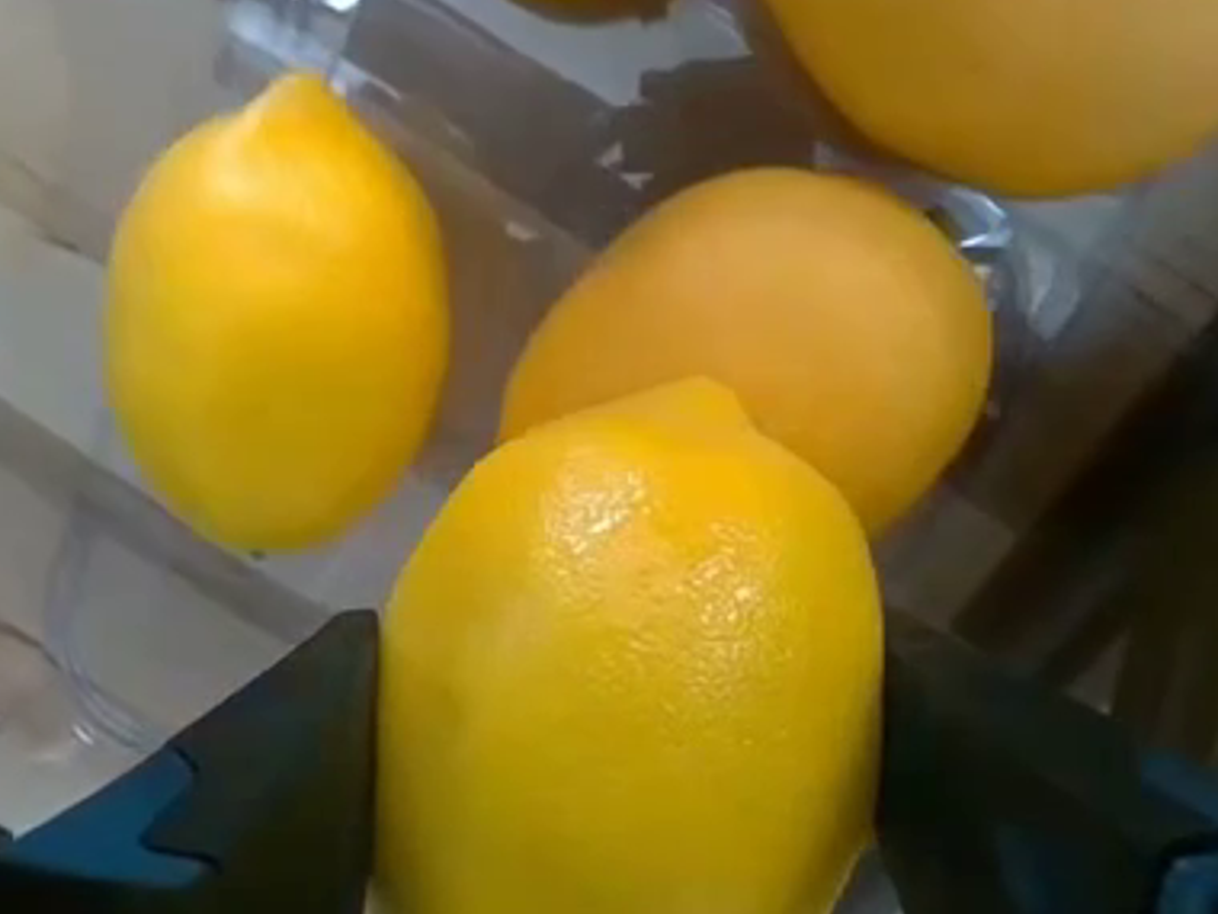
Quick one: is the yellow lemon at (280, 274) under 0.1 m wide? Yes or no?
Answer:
yes
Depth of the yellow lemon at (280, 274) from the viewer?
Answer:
Around 141 mm.
